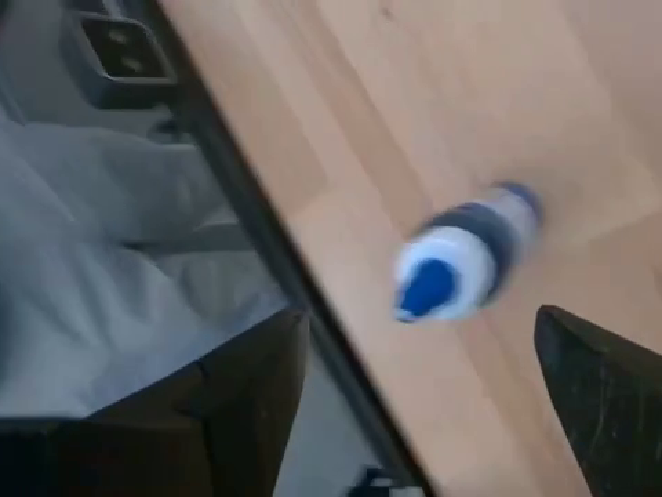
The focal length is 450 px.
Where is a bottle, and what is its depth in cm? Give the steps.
Pixel: (458, 260)
Opposite edges: (429, 222), (500, 288)
Span in pixels = sqrt((500 - 429)**2 + (288 - 222)**2) = 97 px
Physical span ~ 3.0 cm
Distance from the camera = focal length * physical span / span in pixels = 450 * 3.0 / 97 = 13.9 cm
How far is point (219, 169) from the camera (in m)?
0.288
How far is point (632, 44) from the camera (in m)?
0.173
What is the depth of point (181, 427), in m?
0.052
